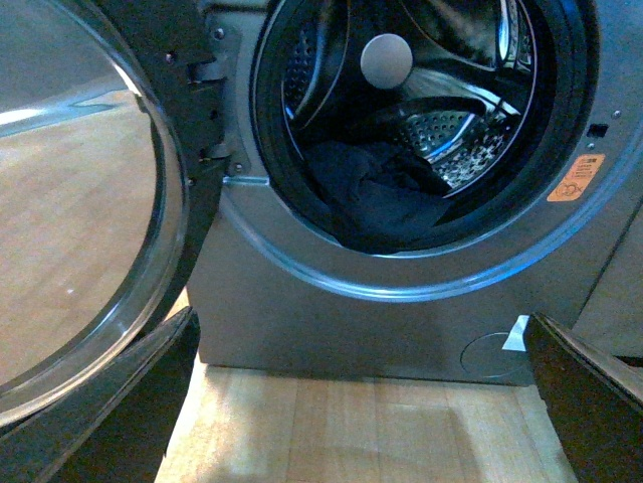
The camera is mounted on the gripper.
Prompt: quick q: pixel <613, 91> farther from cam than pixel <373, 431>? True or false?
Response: false

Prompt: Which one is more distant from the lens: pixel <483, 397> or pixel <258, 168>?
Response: pixel <483, 397>

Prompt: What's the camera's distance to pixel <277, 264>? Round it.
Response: approx. 53 centimeters

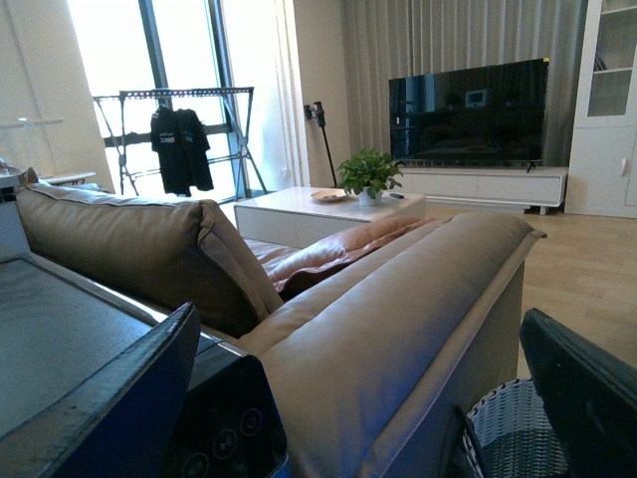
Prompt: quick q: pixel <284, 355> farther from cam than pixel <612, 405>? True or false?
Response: true

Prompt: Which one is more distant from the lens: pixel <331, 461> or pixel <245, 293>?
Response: pixel <245, 293>

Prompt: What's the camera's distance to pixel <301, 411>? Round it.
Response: approx. 41 centimeters

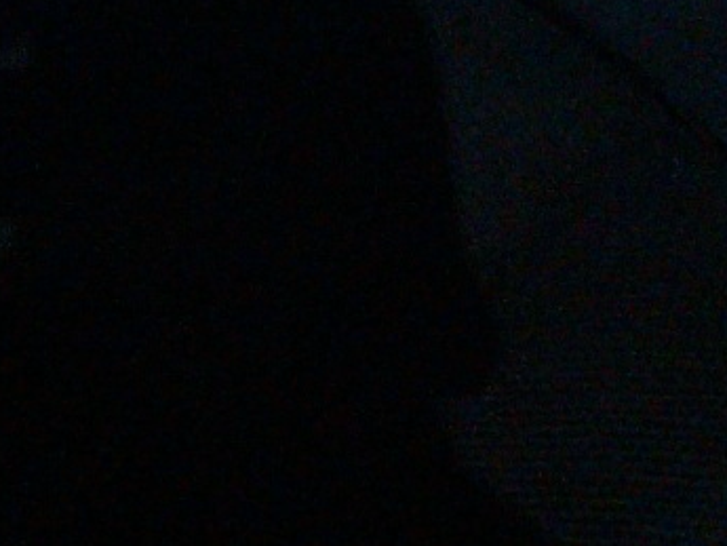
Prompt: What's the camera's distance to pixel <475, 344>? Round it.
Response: approx. 8 centimeters

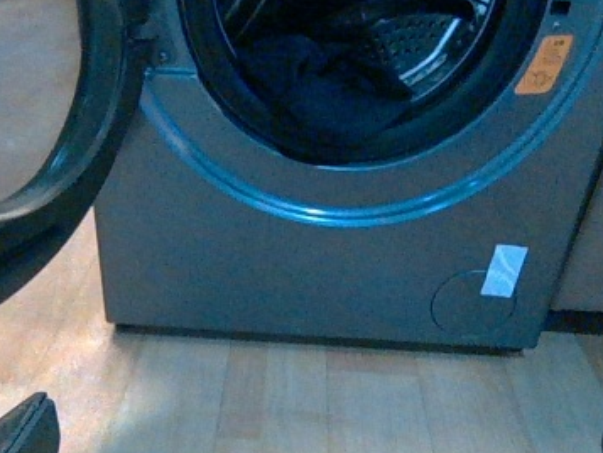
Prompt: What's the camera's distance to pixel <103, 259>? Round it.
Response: approx. 94 centimeters

